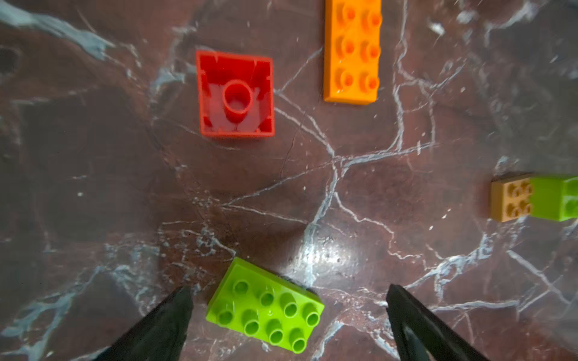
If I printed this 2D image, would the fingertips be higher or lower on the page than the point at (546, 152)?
Lower

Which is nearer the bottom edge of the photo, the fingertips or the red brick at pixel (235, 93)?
The fingertips

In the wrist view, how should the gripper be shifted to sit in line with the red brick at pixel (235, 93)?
Left 25 mm, then up 79 mm

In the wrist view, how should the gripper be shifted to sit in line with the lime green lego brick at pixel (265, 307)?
Left 12 mm, then down 21 mm

